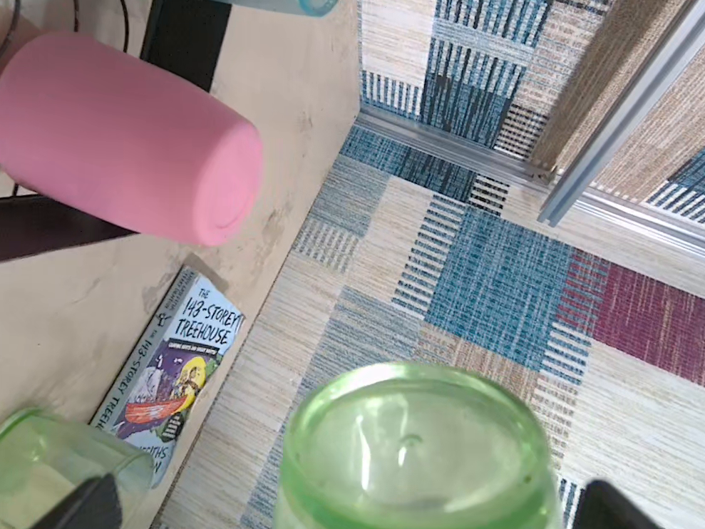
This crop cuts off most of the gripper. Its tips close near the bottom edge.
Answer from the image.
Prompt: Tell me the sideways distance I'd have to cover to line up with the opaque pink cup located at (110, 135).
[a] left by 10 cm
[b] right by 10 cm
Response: a

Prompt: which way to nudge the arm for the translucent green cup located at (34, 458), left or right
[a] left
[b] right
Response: a

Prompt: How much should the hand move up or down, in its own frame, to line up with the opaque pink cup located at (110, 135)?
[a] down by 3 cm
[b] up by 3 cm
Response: b

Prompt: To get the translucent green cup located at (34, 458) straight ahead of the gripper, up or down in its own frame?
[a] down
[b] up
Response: a

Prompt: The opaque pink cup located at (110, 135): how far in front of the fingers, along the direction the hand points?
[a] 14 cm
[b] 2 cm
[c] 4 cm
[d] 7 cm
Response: a

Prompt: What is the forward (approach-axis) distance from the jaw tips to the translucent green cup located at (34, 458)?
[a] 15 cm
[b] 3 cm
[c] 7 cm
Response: a

